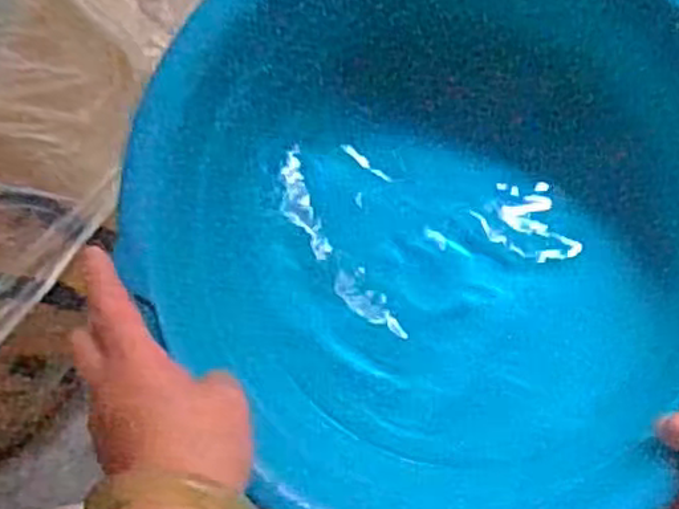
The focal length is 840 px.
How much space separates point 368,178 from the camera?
524mm

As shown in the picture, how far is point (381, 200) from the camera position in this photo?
524 mm

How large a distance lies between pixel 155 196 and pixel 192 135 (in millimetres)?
37

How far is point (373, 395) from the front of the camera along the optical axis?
1.695ft

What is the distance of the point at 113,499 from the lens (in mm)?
362

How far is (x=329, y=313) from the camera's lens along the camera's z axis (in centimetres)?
51.9

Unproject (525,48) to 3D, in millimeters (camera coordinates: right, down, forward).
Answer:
(104, -113, 473)

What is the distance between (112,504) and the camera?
0.362m

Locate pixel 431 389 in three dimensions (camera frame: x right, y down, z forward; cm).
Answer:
(5.8, 8.4, 52.1)

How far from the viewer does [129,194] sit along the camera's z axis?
434 millimetres

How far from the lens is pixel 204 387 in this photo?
383 millimetres

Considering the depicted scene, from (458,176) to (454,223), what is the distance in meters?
0.028

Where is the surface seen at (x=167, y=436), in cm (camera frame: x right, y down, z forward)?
(-7.0, 7.7, 36.8)

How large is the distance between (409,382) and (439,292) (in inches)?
2.34

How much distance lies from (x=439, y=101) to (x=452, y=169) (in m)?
0.043

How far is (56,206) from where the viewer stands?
2.380 feet

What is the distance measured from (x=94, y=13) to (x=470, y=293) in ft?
1.113
